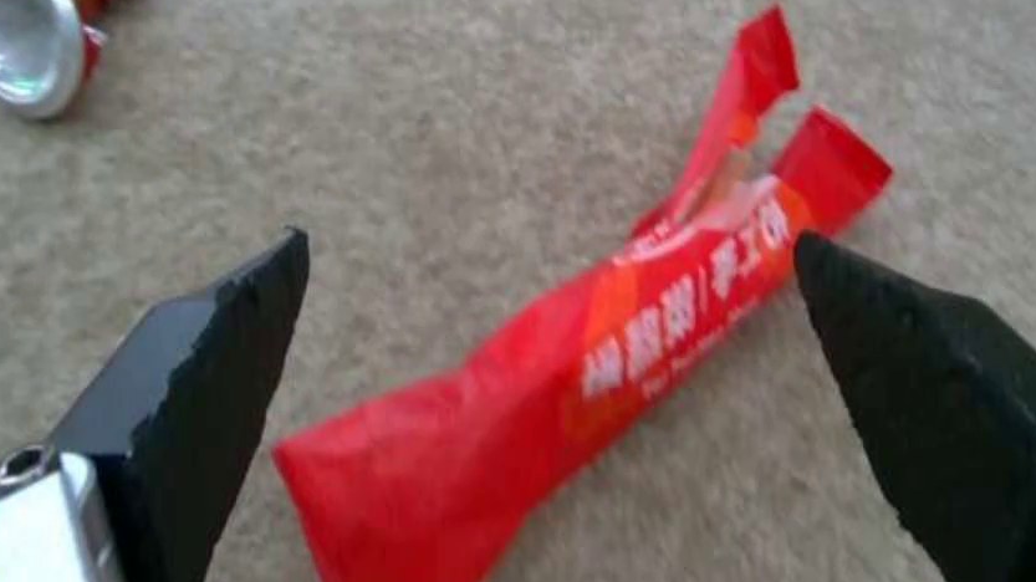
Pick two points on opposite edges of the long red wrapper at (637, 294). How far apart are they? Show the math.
Real size ≈ 24.3 cm
Opposite edges: (321, 576), (835, 119)
Apparent size = √((835 - 321)² + (576 - 119)²) = 688 px
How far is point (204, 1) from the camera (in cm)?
32.7
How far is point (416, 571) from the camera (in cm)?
15.1
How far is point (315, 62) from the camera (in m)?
0.303
